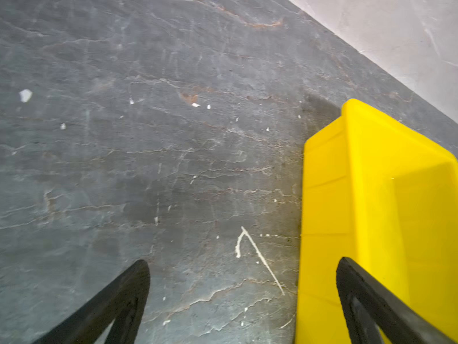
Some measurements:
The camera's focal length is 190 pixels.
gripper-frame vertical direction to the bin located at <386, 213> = down
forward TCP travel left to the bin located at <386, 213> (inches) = 6
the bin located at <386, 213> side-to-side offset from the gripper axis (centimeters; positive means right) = 19
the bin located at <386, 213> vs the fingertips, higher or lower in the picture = higher
